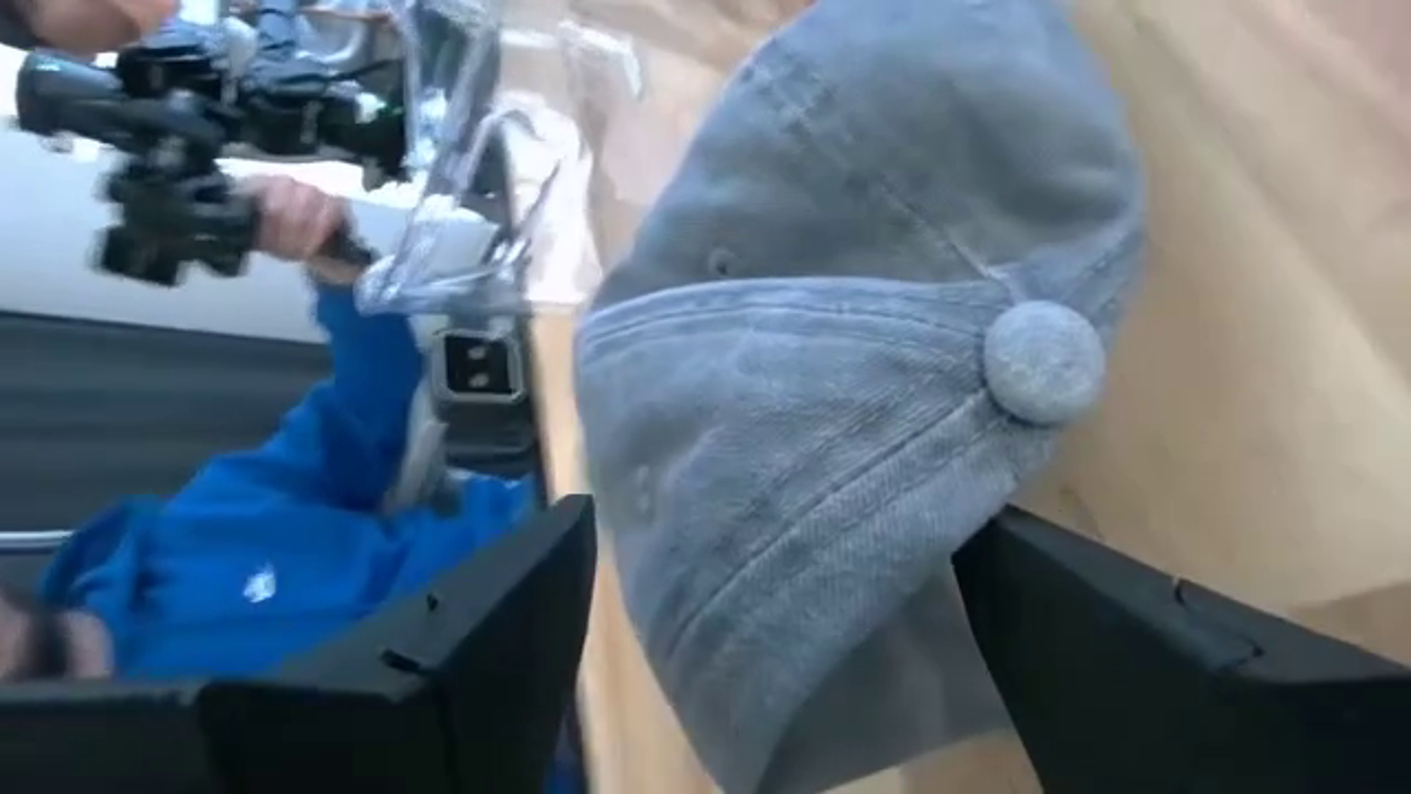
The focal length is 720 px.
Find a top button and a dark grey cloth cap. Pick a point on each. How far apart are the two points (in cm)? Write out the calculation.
Top button: at (1046, 356), depth ≈ 9.6 cm
Dark grey cloth cap: at (845, 334), depth ≈ 10.4 cm
Offset in the image plane ≈ 2.6 cm
Depth offset = 10.4 - 9.6 = 0.8 cm
Straight-line distance = √(offset in the image plane² + depth offset²) = √(2.6² + 0.8²) = 2.7 cm
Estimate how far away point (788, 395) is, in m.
0.102
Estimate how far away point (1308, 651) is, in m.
0.062
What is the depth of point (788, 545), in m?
0.098
